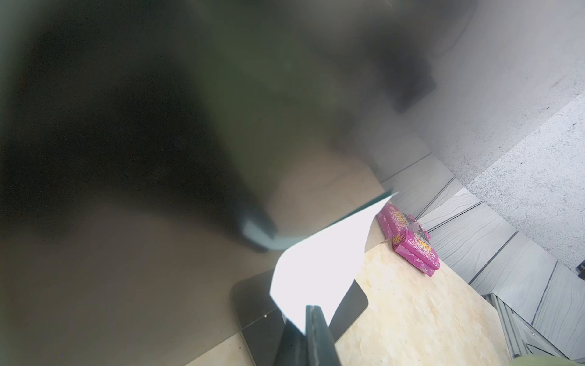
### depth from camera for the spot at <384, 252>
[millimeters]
575

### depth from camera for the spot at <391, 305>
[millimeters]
456

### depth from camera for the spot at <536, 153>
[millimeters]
557

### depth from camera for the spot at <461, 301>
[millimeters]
600

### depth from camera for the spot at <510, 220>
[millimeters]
630

